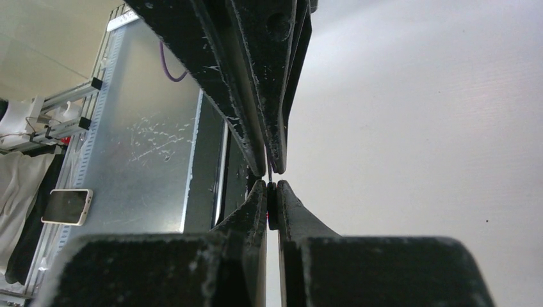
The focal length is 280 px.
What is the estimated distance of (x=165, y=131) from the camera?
567 mm

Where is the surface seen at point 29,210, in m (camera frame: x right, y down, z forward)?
(-0.732, 0.171, 0.817)

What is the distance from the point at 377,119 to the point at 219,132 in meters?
0.265

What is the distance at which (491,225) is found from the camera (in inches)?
11.02

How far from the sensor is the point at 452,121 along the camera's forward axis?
0.329m

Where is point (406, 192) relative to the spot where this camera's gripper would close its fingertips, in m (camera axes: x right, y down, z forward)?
(0.159, 0.029, 0.178)

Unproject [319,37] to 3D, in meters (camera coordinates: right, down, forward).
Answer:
(0.077, -0.197, 0.465)

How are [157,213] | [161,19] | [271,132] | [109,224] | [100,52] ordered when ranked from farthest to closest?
[100,52] → [109,224] → [157,213] → [271,132] → [161,19]

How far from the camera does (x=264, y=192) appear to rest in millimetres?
125

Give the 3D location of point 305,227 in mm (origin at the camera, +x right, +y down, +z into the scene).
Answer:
(10, 23, 85)

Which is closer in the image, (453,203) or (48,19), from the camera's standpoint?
(453,203)

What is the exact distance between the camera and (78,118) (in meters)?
0.713

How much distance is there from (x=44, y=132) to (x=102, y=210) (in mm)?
391

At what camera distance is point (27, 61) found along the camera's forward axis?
1341 millimetres

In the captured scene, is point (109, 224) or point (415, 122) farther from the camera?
point (109, 224)

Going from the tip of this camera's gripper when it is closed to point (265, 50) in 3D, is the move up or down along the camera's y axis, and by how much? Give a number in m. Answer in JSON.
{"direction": "up", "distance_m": 0.052}

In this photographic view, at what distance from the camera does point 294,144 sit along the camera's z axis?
0.420 m

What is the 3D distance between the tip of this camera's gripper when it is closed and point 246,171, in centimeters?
29.7

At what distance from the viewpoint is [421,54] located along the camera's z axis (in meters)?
0.373

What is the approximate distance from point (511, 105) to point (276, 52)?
0.343m

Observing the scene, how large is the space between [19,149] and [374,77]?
1.110 meters

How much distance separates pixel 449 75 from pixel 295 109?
21.2 cm

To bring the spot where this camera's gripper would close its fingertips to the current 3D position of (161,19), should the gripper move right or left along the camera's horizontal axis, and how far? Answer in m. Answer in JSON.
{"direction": "left", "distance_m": 0.032}

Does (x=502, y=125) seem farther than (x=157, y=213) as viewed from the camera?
No

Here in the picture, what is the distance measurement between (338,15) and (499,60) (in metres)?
0.244

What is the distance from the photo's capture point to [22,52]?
1325mm

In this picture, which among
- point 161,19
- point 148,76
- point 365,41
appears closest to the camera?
point 161,19
